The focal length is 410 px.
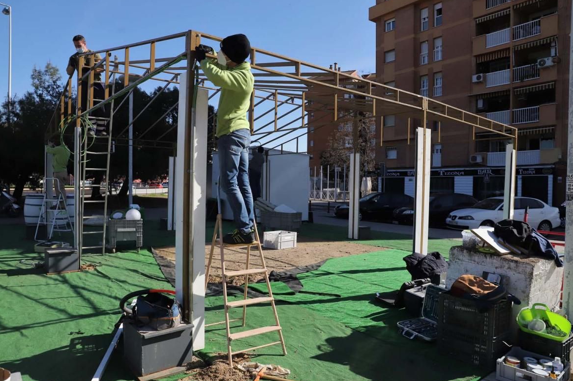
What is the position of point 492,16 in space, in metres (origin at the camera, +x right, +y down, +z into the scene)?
(12.64, -10.70, 24.85)

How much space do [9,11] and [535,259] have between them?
2836 cm

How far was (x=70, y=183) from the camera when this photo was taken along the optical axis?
12082mm

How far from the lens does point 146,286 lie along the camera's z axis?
6095 mm

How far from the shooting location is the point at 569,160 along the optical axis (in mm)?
4291

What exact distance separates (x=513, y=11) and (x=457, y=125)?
720 cm

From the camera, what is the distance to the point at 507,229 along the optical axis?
4.38 metres

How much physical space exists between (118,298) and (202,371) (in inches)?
103

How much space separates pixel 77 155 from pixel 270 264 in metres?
4.08

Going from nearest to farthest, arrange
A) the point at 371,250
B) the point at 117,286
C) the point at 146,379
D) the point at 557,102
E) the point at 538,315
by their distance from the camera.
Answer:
the point at 146,379 < the point at 538,315 < the point at 117,286 < the point at 371,250 < the point at 557,102

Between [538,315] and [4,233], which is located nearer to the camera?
[538,315]

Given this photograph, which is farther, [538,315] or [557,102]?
[557,102]

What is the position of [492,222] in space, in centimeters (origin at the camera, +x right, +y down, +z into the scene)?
(704, 110, 1385)

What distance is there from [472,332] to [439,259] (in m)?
2.48

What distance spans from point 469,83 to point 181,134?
26144 millimetres

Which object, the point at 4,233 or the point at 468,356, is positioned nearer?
the point at 468,356

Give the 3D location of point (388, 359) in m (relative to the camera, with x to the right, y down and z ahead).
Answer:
(0.97, 1.61, 3.85)

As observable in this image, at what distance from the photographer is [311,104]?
11.7 m

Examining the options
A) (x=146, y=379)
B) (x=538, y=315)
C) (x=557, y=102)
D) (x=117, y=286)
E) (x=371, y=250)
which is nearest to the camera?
(x=146, y=379)

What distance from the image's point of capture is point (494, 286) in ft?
12.7

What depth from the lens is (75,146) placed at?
23.9 ft

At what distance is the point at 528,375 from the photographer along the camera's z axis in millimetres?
3282

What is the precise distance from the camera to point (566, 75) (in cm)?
2143
